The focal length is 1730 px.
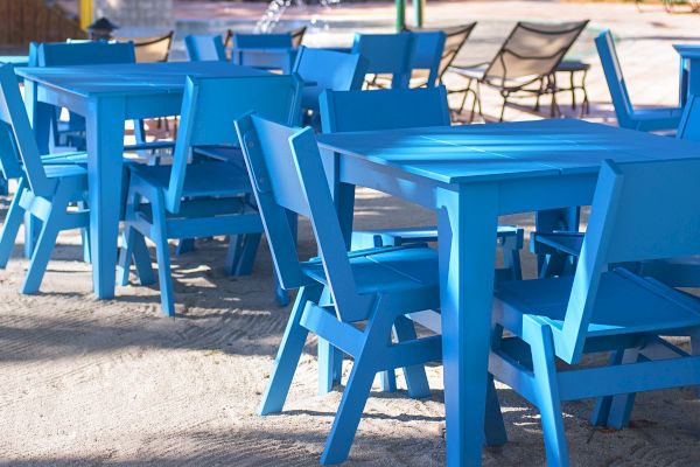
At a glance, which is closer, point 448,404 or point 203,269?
point 448,404

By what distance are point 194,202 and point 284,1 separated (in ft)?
99.3

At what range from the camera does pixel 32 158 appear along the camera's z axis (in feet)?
20.6

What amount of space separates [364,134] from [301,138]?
35.1 inches

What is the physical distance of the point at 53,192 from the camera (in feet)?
20.9

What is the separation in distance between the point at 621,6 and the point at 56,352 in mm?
30399

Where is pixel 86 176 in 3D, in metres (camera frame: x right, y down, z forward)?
(-0.98, -0.21, 6.47)

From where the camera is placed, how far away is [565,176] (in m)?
3.93

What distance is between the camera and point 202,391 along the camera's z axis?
502 cm

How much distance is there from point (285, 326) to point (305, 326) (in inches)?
57.5

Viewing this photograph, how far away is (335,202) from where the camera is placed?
462 centimetres

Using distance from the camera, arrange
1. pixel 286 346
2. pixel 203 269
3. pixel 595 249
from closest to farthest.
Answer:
pixel 595 249, pixel 286 346, pixel 203 269

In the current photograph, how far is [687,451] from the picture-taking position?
439 centimetres

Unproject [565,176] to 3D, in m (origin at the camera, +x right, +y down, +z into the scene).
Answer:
(0.49, -0.13, 3.93)

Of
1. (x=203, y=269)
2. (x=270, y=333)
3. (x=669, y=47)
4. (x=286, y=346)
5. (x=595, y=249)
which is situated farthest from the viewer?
(x=669, y=47)

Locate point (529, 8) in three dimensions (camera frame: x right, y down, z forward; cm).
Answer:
(348, -436, 3363)

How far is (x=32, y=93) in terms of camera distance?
281 inches

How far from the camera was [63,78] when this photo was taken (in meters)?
6.77

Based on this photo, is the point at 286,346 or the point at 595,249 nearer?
the point at 595,249

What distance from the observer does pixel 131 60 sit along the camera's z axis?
27.5 ft

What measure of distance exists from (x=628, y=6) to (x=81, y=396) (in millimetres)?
30941

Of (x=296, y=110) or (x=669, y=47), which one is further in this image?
(x=669, y=47)

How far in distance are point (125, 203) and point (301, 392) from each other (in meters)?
1.73
